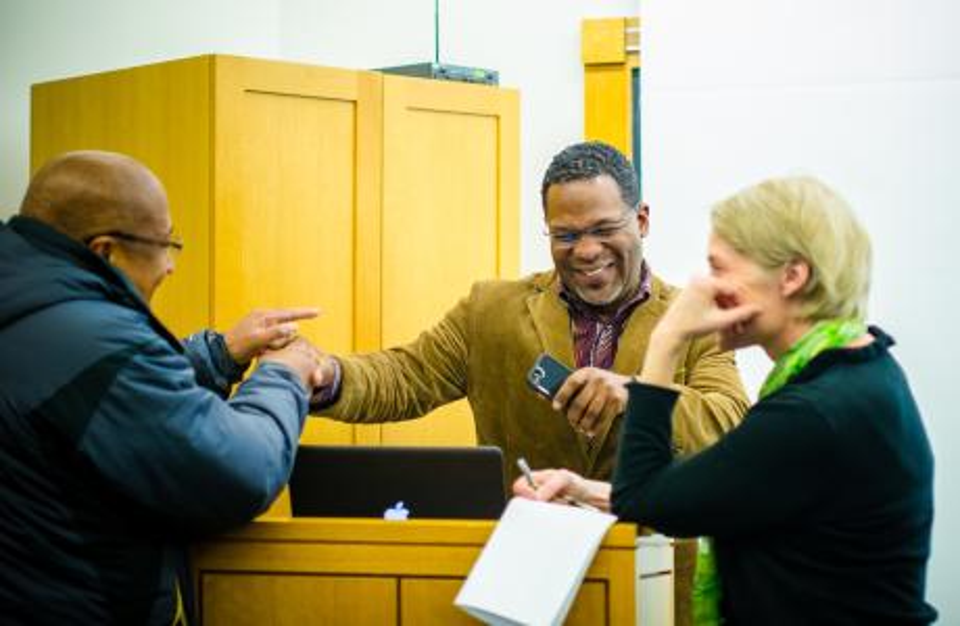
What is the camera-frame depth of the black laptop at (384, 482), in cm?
295.9
